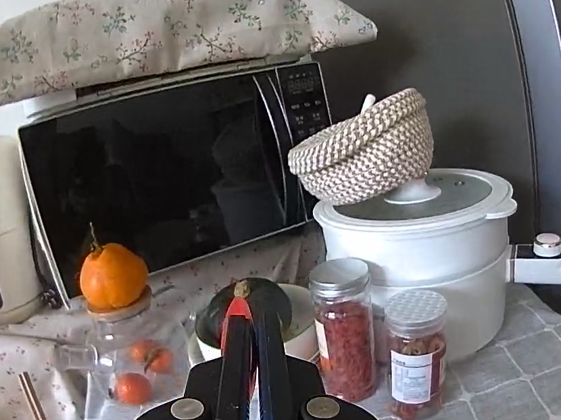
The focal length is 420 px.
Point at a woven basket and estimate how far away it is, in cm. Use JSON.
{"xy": [367, 155], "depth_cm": 41.0}
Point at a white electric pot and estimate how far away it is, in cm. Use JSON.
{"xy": [438, 231], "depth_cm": 35.7}
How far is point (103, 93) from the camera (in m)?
0.498
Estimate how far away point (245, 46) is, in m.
0.533
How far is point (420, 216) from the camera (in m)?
0.394
